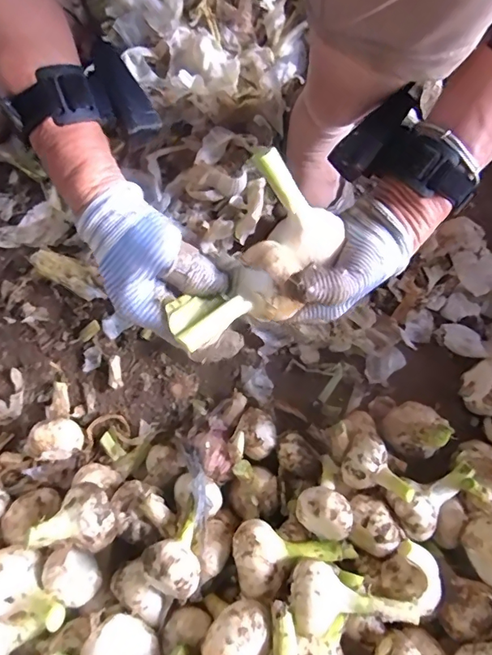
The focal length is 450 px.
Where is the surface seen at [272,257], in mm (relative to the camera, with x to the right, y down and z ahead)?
(18, -48, 307)

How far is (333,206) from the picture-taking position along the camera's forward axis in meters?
0.50

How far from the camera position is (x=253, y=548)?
1.257ft

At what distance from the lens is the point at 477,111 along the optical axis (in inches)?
12.20

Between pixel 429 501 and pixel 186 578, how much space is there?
222 mm

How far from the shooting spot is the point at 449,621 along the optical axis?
397 millimetres

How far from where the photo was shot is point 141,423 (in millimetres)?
490

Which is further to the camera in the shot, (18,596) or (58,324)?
(58,324)

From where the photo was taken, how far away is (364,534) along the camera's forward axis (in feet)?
1.36

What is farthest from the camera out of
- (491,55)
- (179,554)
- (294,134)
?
(294,134)

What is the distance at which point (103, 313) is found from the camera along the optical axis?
518 mm

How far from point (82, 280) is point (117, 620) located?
0.34 m

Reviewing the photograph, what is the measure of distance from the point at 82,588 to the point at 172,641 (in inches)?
3.55

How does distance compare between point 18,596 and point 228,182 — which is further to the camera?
point 228,182

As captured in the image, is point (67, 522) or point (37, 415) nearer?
point (67, 522)

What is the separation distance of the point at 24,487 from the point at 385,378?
0.41 m

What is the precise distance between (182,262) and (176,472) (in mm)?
254

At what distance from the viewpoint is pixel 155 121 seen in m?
0.34

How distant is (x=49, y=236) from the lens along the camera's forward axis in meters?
0.53

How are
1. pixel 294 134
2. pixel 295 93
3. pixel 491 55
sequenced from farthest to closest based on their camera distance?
pixel 295 93 > pixel 294 134 > pixel 491 55

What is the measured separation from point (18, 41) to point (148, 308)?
18.4 centimetres

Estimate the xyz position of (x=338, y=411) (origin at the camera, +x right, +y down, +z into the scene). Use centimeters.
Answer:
(10.3, 9.3, 50.3)

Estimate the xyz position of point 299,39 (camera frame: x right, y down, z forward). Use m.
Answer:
(0.063, -0.338, 0.528)
